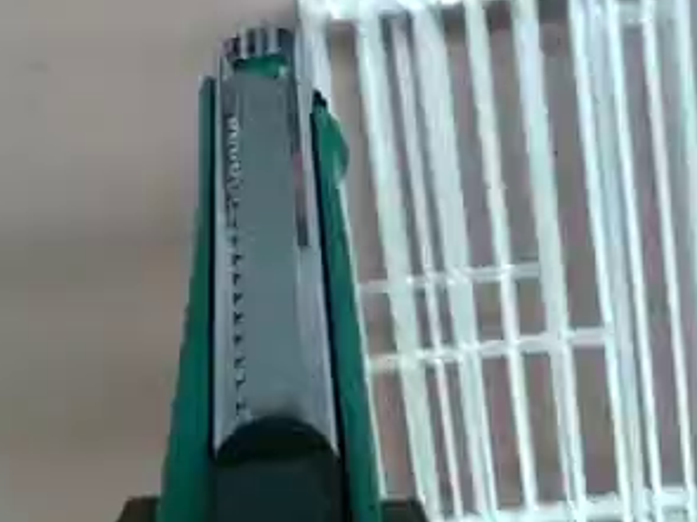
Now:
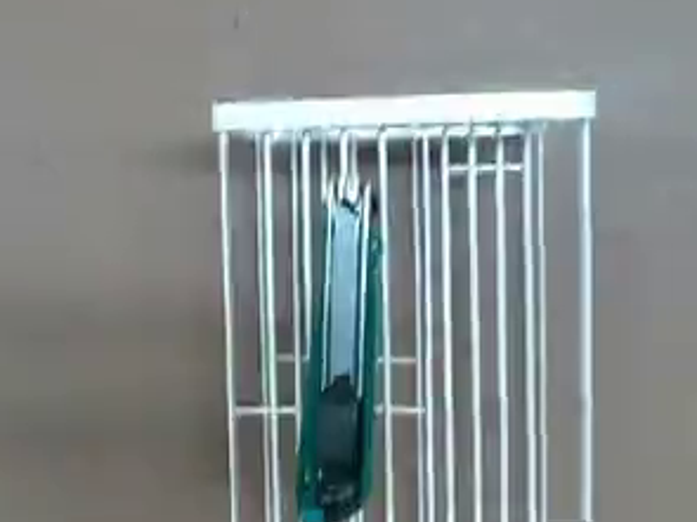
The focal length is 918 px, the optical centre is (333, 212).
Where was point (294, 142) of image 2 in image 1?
[351, 9]
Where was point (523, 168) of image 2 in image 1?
[640, 14]
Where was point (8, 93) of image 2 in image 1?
out of view
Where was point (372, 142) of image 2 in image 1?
out of view
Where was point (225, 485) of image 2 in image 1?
hidden
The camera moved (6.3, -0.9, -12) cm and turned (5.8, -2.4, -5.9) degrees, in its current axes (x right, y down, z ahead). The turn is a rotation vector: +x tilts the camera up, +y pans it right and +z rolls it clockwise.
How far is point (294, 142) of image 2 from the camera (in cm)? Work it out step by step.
Match in image 1: (351, 9)
Lens distortion: small
Without the rotation = (351, 9) rotated by (-5.8, 2.4, 5.9) degrees = (405, 109)
Parallax in x = 405 - 294 = 111 px
Pixels from centre = 405 - 333 = 72 px
Depth = (focal length * move right - pixels from centre * move ahead) / parallax = (918 * 6.3 - 72 * (-12)) / 111 = (5783.4 - (-864)) / 111 = 6647.4 / 111 = 59.9 cm
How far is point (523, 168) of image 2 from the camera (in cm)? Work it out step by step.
Match in image 1: (640, 14)
Lens distortion: small
Without the rotation = (640, 14) rotated by (-5.8, 2.4, 5.9) degrees = (693, 141)
Parallax in x = 693 - 523 = 170 px
Pixels from centre = 693 - 333 = 360 px
Depth = (focal length * move right - pixels from centre * move ahead) / parallax = (918 * 6.3 - 360 * (-12)) / 170 = (5783.4 - (-4320)) / 170 = 10103.4 / 170 = 59.4 cm
